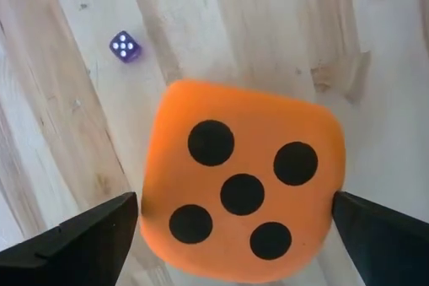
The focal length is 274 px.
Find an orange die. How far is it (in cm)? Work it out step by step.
Position in the image: (243, 202)
Endpoints: (224, 279), (259, 92)
Span in the image = √((259 - 224)² + (279 - 92)²) = 190 px
Actual span ≈ 7.1 cm
Depth = focal length · actual span / span in the image = 274 · 7.1 / 190 = 10.2 cm
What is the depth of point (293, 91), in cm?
17.3
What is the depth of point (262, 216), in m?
0.10
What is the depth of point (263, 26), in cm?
16.3
